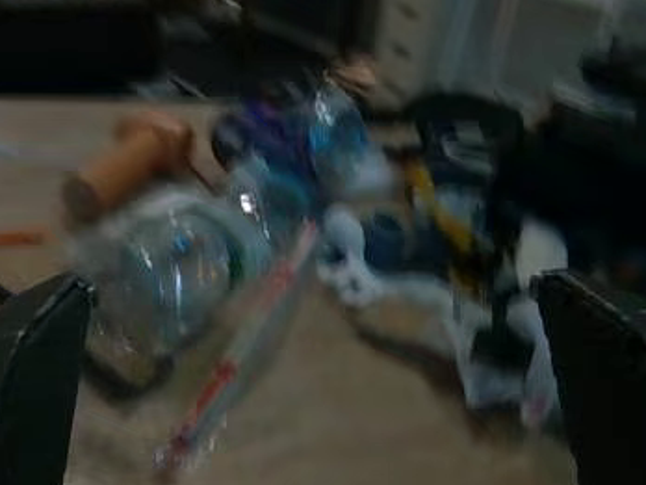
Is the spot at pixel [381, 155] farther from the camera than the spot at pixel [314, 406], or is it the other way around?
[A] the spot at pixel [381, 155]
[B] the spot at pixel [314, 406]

[A] the spot at pixel [381, 155]

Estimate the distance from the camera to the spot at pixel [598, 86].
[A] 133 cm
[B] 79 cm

[B] 79 cm

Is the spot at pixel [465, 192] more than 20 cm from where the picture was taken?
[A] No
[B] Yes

[B] Yes

